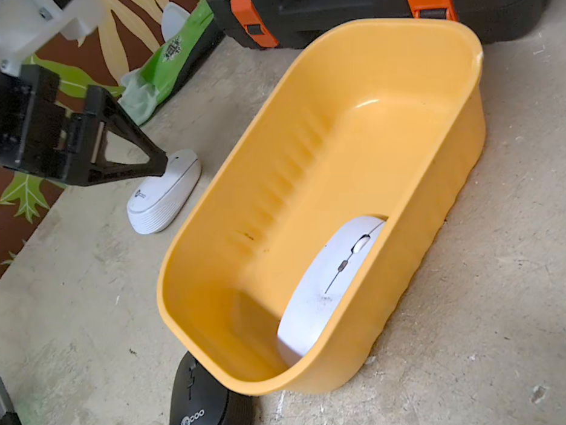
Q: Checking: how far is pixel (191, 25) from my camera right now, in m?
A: About 0.644 m.
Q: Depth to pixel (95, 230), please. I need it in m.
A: About 0.559 m.
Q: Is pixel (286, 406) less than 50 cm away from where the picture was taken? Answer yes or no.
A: Yes.
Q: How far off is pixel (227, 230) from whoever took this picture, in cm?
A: About 33.9 cm.
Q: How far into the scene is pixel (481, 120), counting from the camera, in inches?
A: About 9.8 in.
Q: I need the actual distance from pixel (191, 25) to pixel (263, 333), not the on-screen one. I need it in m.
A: About 0.480 m.
